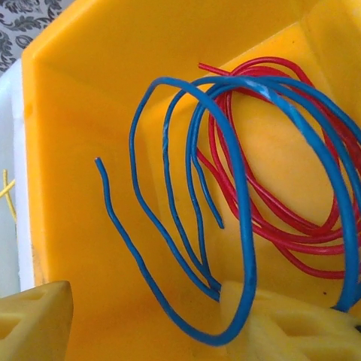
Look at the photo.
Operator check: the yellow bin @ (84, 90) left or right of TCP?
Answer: left
